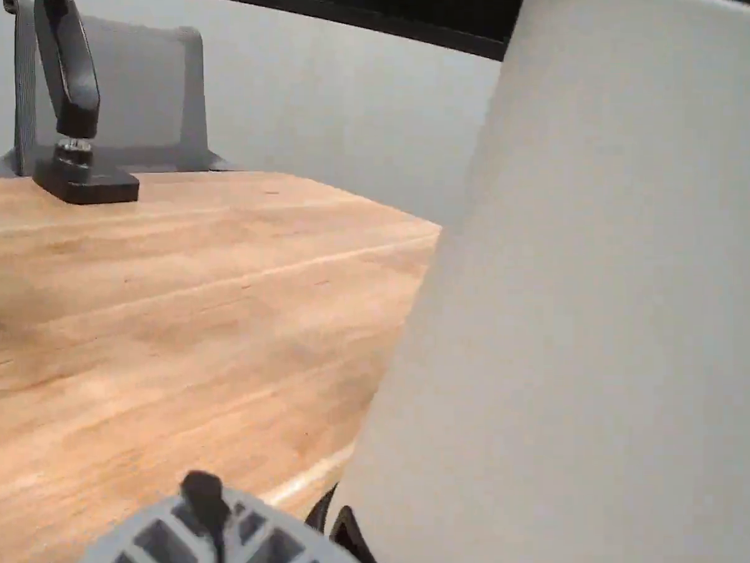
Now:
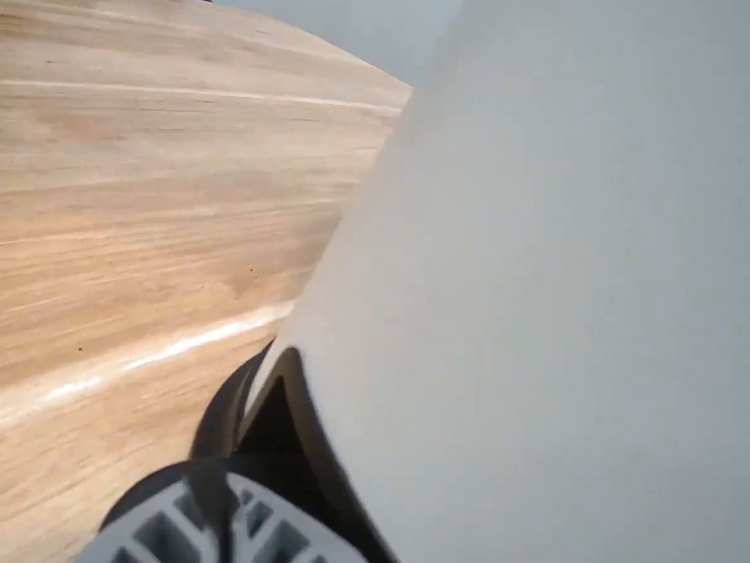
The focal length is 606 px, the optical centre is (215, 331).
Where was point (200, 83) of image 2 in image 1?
[235, 269]
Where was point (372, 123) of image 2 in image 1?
[375, 267]
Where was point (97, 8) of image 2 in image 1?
[140, 211]
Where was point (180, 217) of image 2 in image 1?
[249, 400]
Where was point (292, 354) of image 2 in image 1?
[350, 514]
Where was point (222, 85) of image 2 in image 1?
[251, 266]
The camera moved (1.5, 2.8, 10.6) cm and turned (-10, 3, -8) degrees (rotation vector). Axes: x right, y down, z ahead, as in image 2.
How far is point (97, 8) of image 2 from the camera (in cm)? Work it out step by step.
Match in image 1: (140, 211)
Lens distortion: too large to triangulate
Depth ≈ 51.1 cm
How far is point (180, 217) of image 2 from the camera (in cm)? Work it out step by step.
Match in image 1: (249, 400)
Lens distortion: small
With the camera's turn undone = (249, 400) rotated by (10, -3, 8) degrees = (215, 296)
Shift in y = 296 − 217 = 79 px
Pixels from centre = 296 − 331 = -35 px
Depth = (focal length × move down − pixels from centre × move ahead) ÷ shift = (606 × 2.8 − (-35) × 10.6) ÷ 79 = (1696.8 − (-371)) ÷ 79 = 2067.8 ÷ 79 = 26.2 cm
